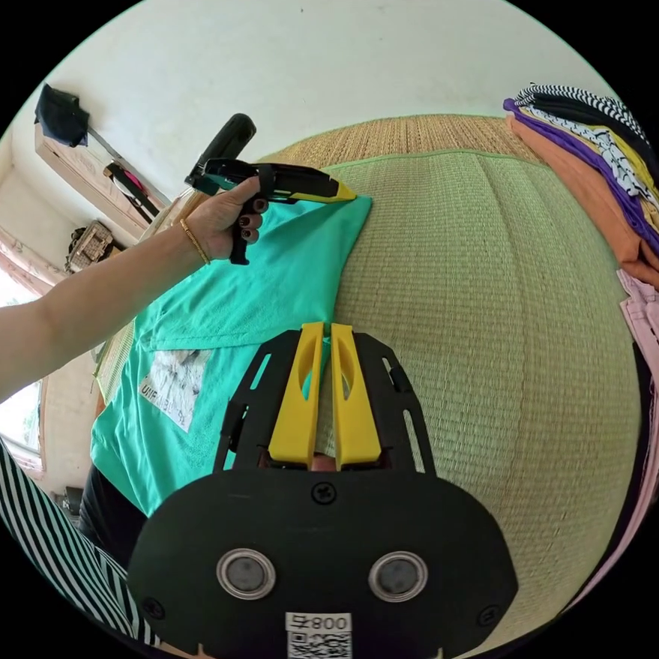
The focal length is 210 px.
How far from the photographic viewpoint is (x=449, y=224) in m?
0.238

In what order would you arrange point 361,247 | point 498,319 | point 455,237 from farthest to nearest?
1. point 361,247
2. point 455,237
3. point 498,319

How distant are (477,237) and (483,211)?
0.195 ft

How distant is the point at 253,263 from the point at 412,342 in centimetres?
30.2

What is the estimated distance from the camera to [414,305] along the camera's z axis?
218 millimetres

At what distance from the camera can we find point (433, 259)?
0.230m

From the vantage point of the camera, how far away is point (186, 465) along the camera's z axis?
0.775ft

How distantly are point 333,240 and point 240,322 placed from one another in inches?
7.30

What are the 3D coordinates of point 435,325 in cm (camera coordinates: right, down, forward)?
(10.8, -0.4, 19.9)

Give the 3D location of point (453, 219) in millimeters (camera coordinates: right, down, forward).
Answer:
(171, -151, 238)

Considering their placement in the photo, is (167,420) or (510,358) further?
(167,420)

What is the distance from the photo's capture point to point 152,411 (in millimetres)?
318

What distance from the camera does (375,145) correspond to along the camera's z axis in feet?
1.302

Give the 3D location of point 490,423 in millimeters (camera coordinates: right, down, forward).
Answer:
(139, 80, 140)

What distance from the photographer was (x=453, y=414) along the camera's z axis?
0.158 meters

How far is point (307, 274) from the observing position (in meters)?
0.283

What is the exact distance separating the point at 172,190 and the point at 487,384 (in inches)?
64.49

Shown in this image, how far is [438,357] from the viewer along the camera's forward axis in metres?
0.185

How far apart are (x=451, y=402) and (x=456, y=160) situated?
427mm

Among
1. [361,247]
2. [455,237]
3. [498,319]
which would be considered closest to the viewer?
[498,319]

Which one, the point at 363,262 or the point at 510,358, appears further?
the point at 363,262

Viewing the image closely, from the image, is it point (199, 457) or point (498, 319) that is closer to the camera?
point (498, 319)

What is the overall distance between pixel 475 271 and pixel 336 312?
173 mm
